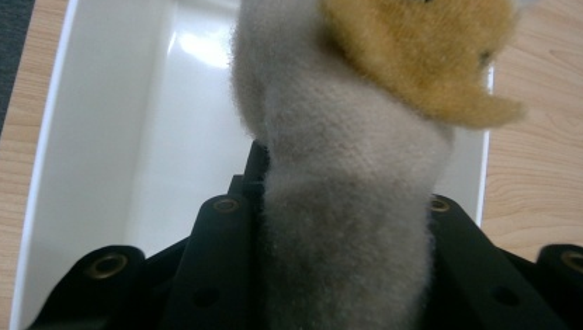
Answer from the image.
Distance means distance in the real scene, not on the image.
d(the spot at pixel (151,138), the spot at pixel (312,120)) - 18.3 cm.
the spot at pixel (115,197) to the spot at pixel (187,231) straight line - 5.2 cm.
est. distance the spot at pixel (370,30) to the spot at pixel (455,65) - 1.9 cm.
